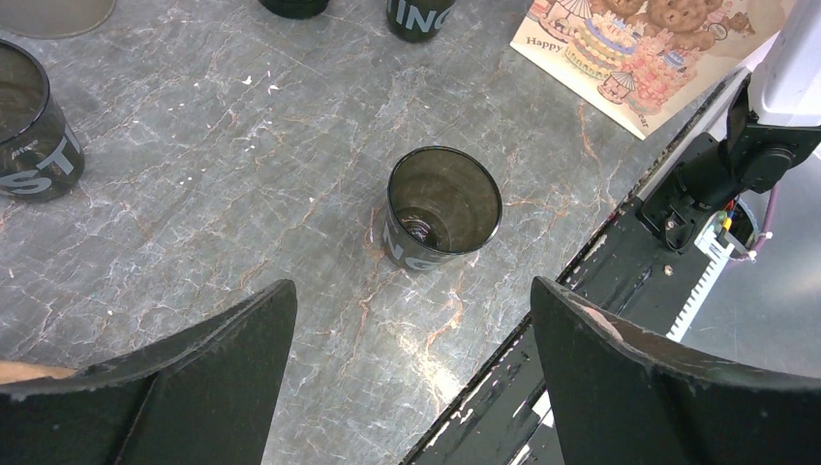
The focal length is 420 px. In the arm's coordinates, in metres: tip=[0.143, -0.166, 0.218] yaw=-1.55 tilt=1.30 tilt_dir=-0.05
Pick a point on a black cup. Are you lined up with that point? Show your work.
Black cup: at (41, 152)
Going straight down, the gripper lands at: (349, 358)
Error right in the image ≈ -0.217 m
Error up in the image ≈ 0.119 m
Image right, in the arm's axes = (cos(yaw), sin(yaw)) = (cos(-1.55), sin(-1.55)) = (0.021, -1.000)
Image up, in the arm's axes = (-sin(yaw), cos(yaw)) = (1.000, 0.021)
Move = error right × image right + error up × image up = -0.217 × (0.021, -1.000) + 0.119 × (1.000, 0.021) = (0.114, 0.219) m
Target = tip + move = (0.143, -0.166) + (0.114, 0.219) = (0.257, 0.053) m
Length of the move = √(0.114² + 0.219²) = 0.247 m
Lined up (within 0.02 m)? 0.247 ≥ 0.02, so no
